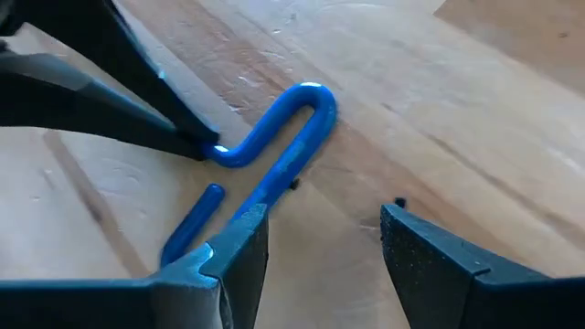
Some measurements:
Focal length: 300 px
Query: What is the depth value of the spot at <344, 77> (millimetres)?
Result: 135 millimetres.
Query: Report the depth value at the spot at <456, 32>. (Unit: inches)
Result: 5.0 inches.
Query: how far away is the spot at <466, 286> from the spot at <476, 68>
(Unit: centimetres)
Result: 9.7 centimetres.
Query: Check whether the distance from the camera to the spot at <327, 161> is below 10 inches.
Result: Yes.
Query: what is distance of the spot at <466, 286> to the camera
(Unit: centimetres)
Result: 5.9 centimetres.
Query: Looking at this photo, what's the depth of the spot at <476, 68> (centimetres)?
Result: 12.0 centimetres.
